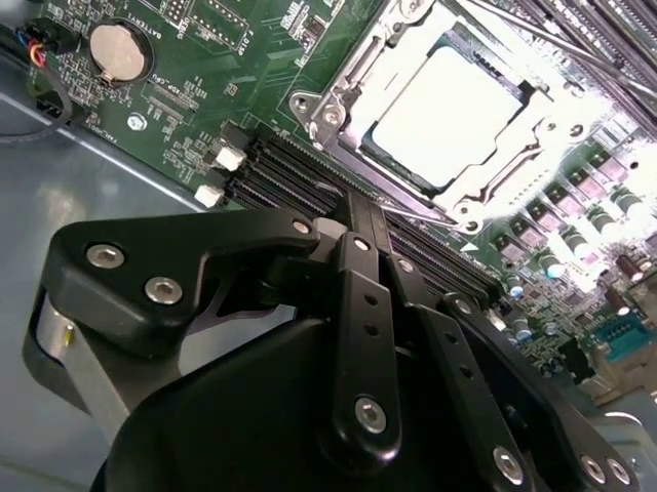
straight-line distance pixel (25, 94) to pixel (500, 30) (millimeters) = 187
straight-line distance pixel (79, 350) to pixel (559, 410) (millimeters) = 101
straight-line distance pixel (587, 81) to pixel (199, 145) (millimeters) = 155
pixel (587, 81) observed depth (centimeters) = 14.9
